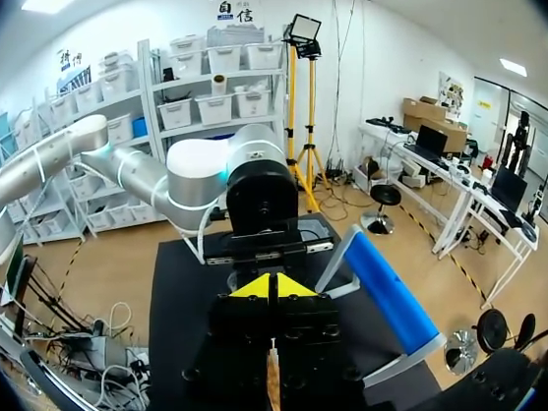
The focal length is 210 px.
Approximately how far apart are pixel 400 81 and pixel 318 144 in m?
1.756

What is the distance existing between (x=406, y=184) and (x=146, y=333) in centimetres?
336.1

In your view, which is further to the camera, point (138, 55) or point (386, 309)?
point (138, 55)

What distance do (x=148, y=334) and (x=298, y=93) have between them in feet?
8.670

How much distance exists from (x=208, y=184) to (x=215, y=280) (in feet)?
1.345

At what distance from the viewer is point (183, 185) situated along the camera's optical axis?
1.002 ft

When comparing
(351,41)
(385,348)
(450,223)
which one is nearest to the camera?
(385,348)

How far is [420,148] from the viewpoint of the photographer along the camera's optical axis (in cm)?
164.2

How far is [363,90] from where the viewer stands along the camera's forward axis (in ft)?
7.487

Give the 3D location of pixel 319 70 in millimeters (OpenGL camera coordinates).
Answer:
(524, 1562, -1996)

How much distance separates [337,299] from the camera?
0.542m

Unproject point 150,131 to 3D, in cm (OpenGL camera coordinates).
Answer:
(-104.5, 61.9, -144.3)

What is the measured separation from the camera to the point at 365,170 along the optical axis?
230.2 cm

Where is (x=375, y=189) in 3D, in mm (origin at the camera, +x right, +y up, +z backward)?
(952, 149, -1787)

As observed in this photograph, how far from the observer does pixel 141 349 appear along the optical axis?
33.02 inches

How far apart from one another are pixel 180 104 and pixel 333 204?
184.2cm

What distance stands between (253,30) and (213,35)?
1.376ft

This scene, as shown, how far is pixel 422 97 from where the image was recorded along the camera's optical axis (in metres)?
2.446

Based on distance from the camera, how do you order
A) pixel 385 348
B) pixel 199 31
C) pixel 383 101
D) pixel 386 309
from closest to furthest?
1. pixel 386 309
2. pixel 385 348
3. pixel 199 31
4. pixel 383 101

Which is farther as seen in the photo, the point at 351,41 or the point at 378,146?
the point at 378,146

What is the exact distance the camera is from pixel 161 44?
4.557 feet

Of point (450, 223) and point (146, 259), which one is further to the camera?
point (146, 259)

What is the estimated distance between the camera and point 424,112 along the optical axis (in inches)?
89.64
